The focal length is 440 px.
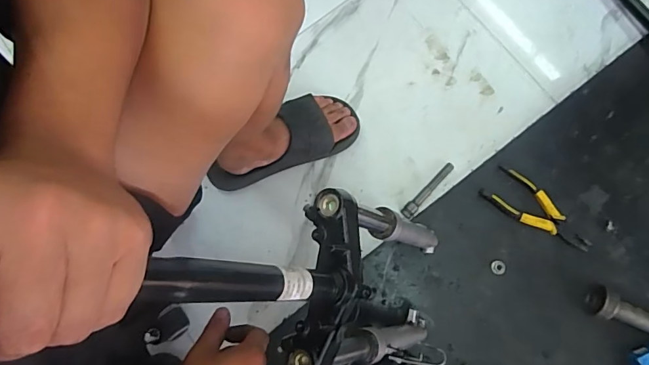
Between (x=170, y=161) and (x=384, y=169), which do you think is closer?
(x=170, y=161)

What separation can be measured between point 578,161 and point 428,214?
29.7 centimetres

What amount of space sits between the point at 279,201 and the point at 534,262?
1.547 ft

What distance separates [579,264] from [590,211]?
0.321 feet

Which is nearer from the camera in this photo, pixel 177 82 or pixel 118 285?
pixel 118 285

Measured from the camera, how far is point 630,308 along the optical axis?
725mm

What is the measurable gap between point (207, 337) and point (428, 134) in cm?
56.0

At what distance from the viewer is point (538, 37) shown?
2.803ft

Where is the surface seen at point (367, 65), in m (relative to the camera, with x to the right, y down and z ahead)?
(0.086, -0.231, 0.859)

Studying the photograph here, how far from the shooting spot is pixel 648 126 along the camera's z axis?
808mm

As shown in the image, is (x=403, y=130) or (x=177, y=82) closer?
(x=177, y=82)

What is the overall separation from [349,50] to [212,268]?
67.0 centimetres

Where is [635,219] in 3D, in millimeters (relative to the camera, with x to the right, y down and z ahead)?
(562, 67, 789)

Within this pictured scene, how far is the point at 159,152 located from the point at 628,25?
91.1cm

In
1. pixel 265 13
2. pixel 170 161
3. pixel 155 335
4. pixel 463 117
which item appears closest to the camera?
pixel 265 13

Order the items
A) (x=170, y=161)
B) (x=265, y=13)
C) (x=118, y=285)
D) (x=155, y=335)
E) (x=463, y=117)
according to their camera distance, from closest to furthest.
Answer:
(x=118, y=285)
(x=265, y=13)
(x=170, y=161)
(x=155, y=335)
(x=463, y=117)

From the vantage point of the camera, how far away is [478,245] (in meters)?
0.786

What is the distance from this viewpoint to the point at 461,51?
85.7 cm

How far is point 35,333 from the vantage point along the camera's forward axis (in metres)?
0.177

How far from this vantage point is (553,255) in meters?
0.779

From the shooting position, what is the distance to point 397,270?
0.798 m

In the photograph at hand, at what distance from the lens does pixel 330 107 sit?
817mm

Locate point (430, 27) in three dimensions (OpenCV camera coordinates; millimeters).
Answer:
(216, -316, 879)
